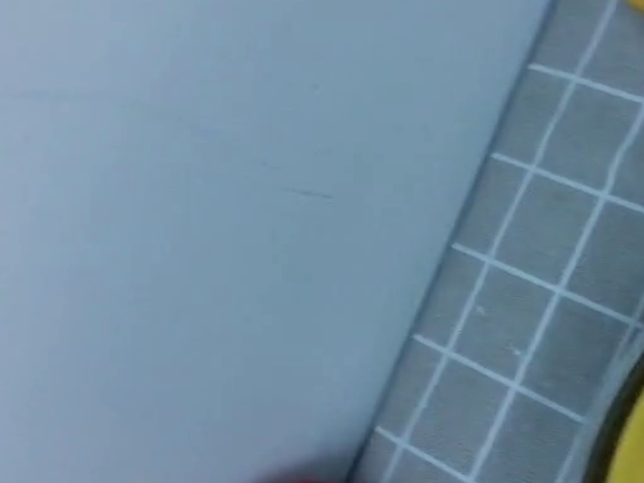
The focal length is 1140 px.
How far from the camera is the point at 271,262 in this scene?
0.471 m

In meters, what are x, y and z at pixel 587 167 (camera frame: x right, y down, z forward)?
(0.114, -0.032, 0.486)

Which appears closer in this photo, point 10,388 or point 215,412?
point 10,388

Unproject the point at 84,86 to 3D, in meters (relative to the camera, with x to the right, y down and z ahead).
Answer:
(-0.074, -0.049, 0.378)

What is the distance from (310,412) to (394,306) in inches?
2.51

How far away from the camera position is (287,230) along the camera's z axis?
0.471 meters

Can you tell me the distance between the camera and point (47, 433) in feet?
1.355

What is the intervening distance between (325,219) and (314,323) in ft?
0.156

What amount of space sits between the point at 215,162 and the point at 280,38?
0.172 ft

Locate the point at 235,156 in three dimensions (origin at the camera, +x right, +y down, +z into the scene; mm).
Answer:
(-32, -32, 438)

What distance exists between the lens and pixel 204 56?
0.413 m

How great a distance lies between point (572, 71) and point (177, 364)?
215 mm

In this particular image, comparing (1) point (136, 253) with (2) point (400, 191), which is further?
(2) point (400, 191)

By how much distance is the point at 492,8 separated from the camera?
522mm

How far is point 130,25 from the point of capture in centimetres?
38.4

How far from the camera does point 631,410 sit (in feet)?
1.216

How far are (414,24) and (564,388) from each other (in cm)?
16.6

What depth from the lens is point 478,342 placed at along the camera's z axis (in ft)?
1.635

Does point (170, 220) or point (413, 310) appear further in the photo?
point (413, 310)

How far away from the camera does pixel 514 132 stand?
51.5cm

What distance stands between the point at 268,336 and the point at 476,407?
9.5 cm
